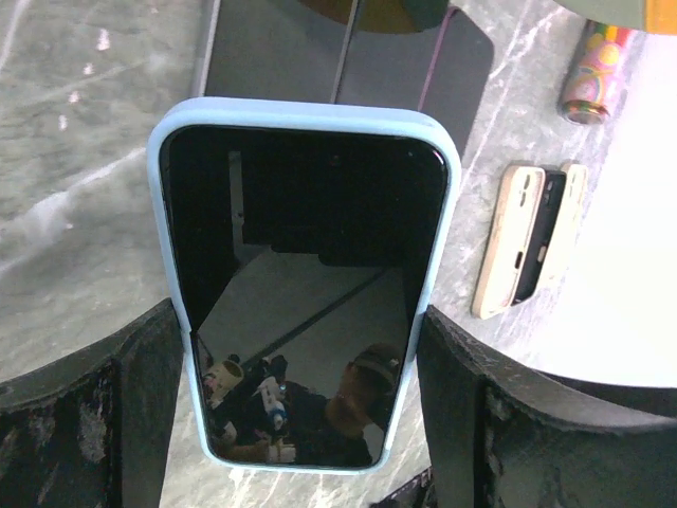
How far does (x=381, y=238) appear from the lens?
120 mm

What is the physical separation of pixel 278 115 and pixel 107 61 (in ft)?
0.292

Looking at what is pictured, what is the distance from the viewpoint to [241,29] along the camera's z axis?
17.6 cm

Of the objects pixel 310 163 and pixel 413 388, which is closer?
pixel 310 163

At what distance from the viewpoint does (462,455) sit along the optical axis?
0.318 ft

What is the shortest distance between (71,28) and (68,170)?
0.045 meters

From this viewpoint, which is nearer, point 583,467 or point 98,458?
point 583,467

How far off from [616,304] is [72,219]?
765mm

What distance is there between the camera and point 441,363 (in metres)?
0.115

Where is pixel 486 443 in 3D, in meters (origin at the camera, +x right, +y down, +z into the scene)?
(0.027, 0.035, 0.084)

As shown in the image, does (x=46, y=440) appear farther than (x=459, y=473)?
No

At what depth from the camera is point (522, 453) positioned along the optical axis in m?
0.069

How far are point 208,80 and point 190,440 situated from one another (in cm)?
17.3

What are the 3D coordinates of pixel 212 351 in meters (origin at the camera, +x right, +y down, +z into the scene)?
(-0.039, 0.030, 0.139)

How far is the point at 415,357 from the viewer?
144mm

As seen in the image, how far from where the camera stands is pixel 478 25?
12.45 inches

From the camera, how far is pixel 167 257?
121mm
